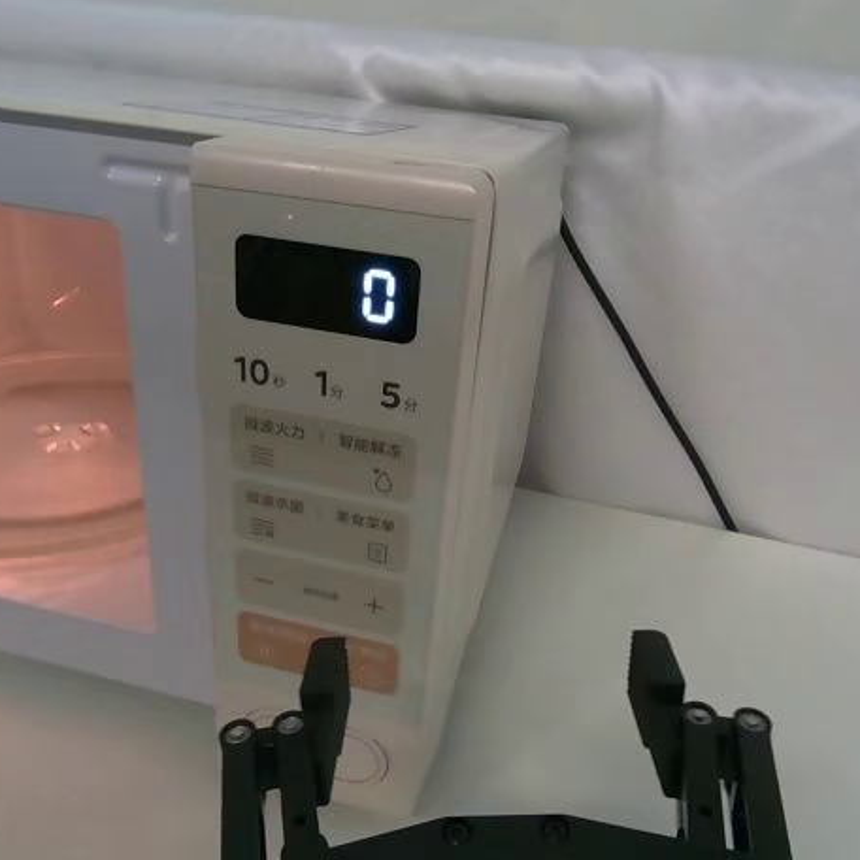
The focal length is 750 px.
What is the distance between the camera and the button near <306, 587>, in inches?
10 in
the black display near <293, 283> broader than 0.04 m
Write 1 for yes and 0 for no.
0
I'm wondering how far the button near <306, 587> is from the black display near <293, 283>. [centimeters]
10 cm
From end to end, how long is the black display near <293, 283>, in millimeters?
52 mm
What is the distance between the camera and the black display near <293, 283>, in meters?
0.20 m
